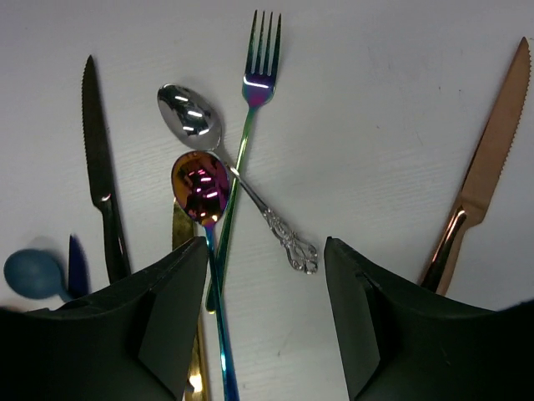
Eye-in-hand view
Query: Turning the picture a quarter turn counterclockwise, is the black knife at pixel (95, 133) then below or above the gold knife at pixel (471, 204)?
(A) above
(B) below
Result: B
Query: From the camera's view, which way should the gripper move to get away from the black knife at pixel (95, 133): left or right?
(A) left
(B) right
Result: B
Query: Which direction, right or left, must x grow across the image so that the gold knife at pixel (471, 204) gets a larger x than the blue utensil at pixel (32, 271)?
(A) right
(B) left
Result: A
Query: If the gripper moved right, as seen from its wrist camera, would that carry it toward the blue utensil at pixel (32, 271)?
(A) no
(B) yes
Result: A
